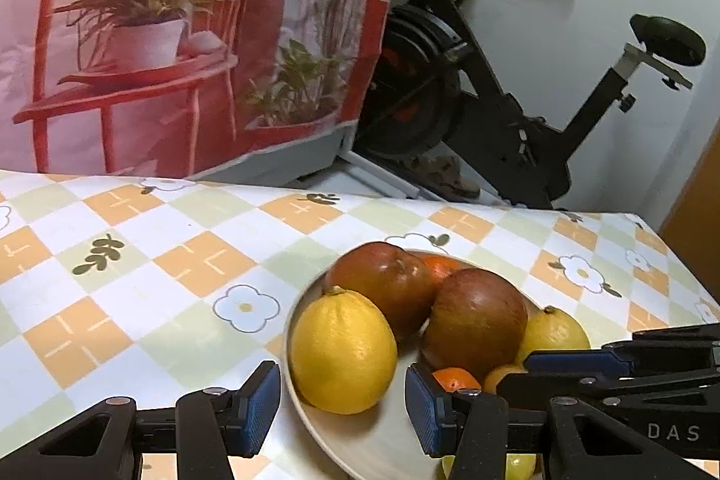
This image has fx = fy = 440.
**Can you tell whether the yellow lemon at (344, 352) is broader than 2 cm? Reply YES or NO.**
YES

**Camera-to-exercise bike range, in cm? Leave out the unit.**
127

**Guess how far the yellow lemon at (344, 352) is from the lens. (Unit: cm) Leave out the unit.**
21

